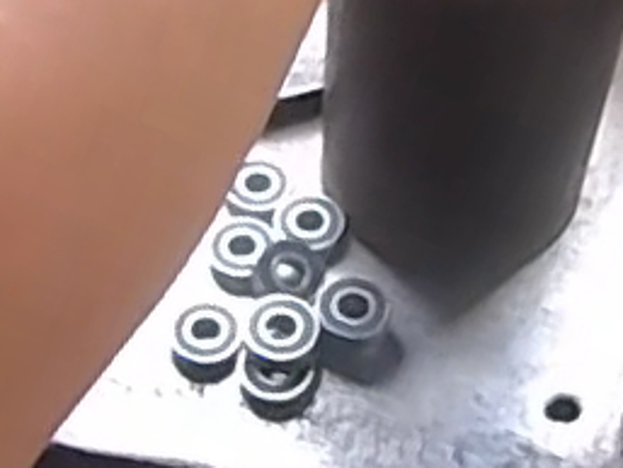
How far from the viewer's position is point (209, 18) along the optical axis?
286mm

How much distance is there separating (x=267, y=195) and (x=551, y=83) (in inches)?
6.06

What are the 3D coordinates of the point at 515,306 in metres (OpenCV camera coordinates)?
(0.096, 0.034, 0.650)

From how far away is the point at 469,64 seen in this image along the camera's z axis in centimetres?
59.3

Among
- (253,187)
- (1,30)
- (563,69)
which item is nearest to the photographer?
(1,30)

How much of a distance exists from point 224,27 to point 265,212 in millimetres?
376

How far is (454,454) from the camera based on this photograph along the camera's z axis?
598 millimetres

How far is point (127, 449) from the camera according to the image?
0.60 metres

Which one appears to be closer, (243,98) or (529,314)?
(243,98)

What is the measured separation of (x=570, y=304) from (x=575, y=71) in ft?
0.42

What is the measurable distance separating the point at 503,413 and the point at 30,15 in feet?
1.30

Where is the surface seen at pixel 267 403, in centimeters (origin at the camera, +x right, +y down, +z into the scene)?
(-2.0, 7.6, 60.9)

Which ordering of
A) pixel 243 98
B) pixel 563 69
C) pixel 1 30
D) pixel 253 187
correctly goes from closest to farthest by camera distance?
pixel 1 30, pixel 243 98, pixel 563 69, pixel 253 187

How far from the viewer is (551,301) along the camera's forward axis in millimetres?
665

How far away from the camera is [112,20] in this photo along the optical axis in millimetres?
269

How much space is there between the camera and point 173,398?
0.62 m

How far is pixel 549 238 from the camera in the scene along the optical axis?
2.199 ft

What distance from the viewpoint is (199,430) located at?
60.5 centimetres

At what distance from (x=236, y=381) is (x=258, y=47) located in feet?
1.08

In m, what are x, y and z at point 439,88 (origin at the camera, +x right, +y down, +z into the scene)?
(0.058, -0.066, 0.614)

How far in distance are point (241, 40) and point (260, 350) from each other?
32.8cm

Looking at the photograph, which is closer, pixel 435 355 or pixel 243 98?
pixel 243 98
